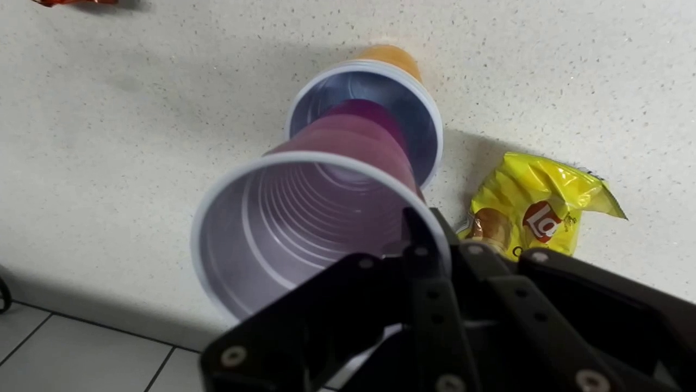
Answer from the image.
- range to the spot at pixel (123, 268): 20.9 in
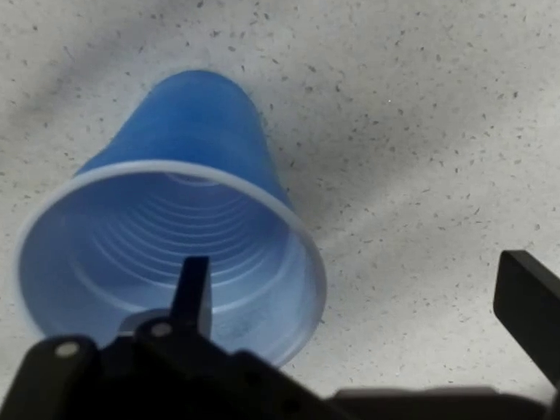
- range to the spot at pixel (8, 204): 10.5 in
